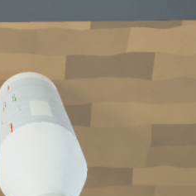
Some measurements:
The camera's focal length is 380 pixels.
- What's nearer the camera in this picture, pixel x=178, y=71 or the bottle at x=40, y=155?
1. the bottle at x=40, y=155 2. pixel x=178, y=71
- 1
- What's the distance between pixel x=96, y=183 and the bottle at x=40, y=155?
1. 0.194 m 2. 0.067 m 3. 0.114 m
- 1
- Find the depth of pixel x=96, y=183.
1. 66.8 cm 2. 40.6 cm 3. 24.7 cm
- 2
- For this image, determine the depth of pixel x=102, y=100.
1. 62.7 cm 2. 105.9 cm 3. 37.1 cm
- 3
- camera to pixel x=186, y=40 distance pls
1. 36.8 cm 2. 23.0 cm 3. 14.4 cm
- 1
